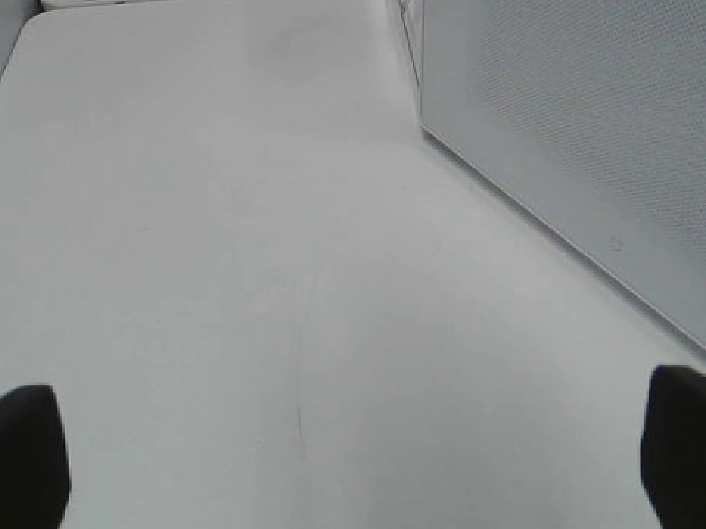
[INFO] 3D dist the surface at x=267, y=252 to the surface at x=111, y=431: 147 millimetres
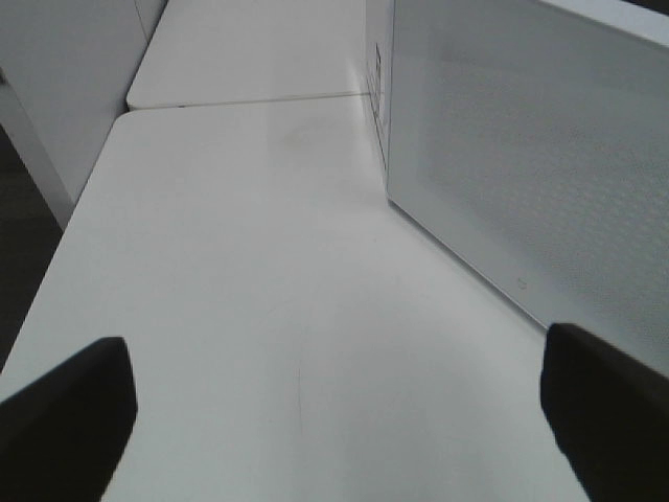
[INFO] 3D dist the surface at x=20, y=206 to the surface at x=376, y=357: 1976 millimetres
